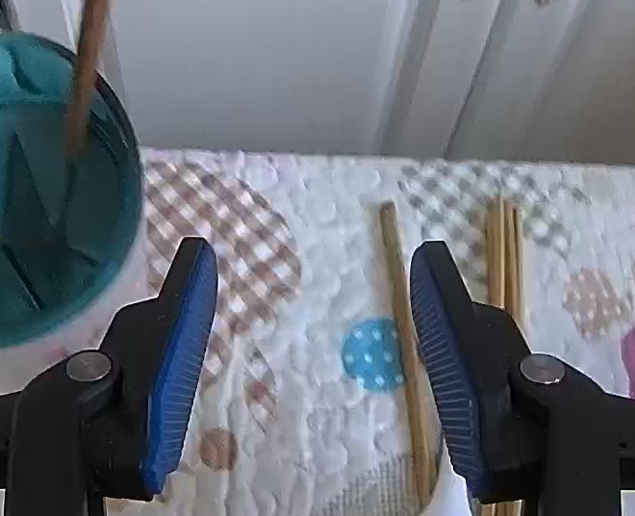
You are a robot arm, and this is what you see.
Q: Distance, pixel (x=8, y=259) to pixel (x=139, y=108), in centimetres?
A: My estimate is 37.1 centimetres.
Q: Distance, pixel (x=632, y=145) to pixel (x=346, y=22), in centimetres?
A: My estimate is 40.7 centimetres.
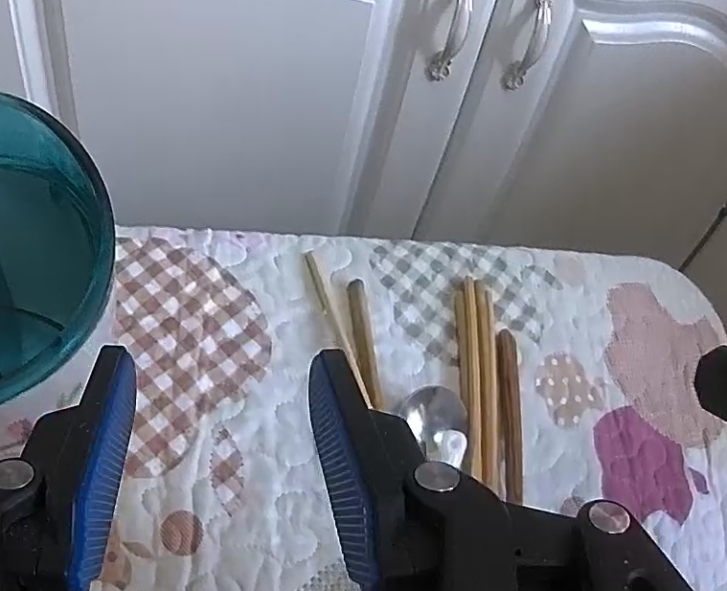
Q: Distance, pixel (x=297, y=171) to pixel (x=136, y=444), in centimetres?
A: My estimate is 33.7 centimetres.
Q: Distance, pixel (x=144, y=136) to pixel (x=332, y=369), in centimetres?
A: My estimate is 43.7 centimetres.
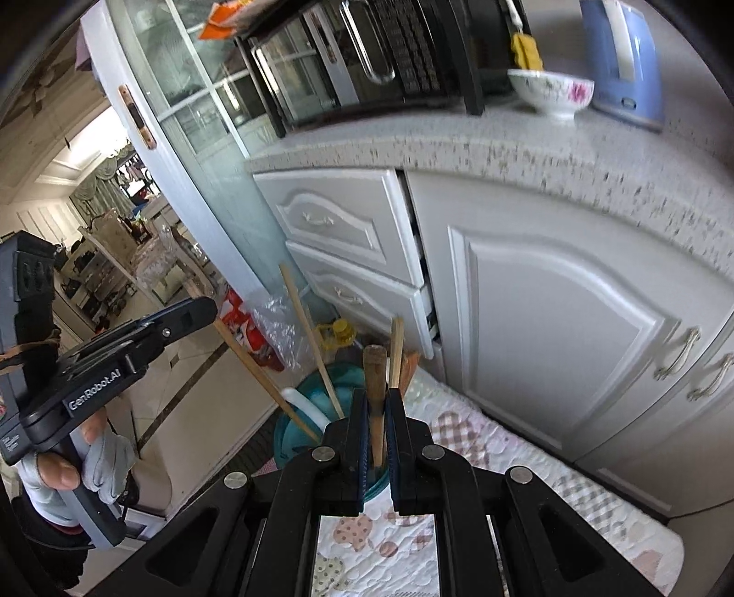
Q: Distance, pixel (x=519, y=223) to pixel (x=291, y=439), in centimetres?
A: My estimate is 32.3 centimetres.
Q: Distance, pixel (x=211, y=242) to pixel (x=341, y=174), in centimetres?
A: My estimate is 43.7 centimetres.
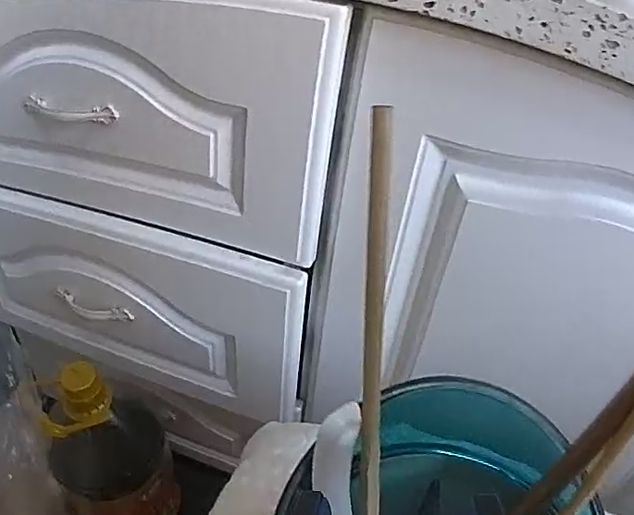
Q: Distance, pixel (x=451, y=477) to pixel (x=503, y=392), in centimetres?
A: My estimate is 4.2 centimetres.
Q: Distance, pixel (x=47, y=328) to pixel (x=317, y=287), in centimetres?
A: My estimate is 35.0 centimetres.
